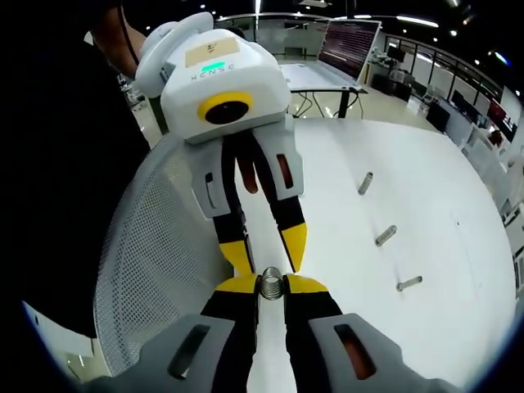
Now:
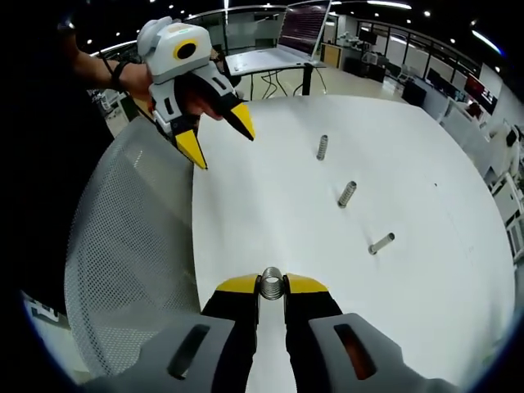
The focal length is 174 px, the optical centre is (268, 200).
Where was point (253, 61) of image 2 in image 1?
[297, 78]
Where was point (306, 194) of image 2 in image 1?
[348, 231]
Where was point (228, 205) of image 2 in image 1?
[272, 235]
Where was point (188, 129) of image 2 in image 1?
moved
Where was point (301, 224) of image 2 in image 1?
[342, 261]
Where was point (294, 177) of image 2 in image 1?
[337, 211]
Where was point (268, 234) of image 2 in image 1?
[311, 269]
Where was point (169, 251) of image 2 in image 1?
[204, 274]
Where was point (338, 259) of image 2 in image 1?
[370, 295]
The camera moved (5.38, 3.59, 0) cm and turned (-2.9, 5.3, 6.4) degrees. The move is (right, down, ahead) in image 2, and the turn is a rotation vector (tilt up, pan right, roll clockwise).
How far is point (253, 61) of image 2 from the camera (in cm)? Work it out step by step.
In image 1: (297, 78)
Lens distortion: too large to triangulate
Estimated depth: about 42.5 cm
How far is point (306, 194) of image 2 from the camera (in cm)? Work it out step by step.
In image 1: (348, 231)
Lens distortion: too large to triangulate
Estimated depth: about 29.7 cm
